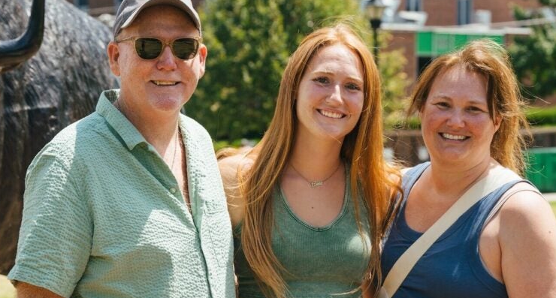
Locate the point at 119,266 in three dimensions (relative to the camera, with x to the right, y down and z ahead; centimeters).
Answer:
(-42, 31, 230)

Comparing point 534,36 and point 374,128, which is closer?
point 374,128

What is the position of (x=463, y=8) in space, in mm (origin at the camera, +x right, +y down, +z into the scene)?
(8718, -6619, 41841)

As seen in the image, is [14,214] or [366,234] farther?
[14,214]

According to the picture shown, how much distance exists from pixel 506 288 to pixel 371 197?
1.77 feet

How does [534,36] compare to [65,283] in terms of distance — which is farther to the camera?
[534,36]

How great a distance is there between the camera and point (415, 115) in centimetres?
344

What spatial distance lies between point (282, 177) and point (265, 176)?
10 centimetres

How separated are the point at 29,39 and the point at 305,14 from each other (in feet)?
69.7

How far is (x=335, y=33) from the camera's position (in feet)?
9.69

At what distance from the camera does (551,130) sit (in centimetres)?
2833

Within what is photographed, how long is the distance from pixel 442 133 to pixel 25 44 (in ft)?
6.93

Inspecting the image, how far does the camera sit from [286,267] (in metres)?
2.80

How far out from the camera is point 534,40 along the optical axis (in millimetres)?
34963

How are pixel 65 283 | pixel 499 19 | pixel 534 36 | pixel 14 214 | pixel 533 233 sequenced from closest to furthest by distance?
1. pixel 65 283
2. pixel 533 233
3. pixel 14 214
4. pixel 534 36
5. pixel 499 19

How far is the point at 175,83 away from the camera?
2.49 m

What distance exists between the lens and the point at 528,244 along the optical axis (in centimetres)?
267

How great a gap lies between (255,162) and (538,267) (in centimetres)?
96

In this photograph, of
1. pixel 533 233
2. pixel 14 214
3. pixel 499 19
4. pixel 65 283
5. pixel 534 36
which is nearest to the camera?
pixel 65 283

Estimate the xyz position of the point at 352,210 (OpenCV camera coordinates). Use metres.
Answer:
(0.25, 0.21, 2.94)

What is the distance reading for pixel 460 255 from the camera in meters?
2.81

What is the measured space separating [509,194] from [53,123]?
112 inches

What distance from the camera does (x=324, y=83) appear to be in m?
2.91
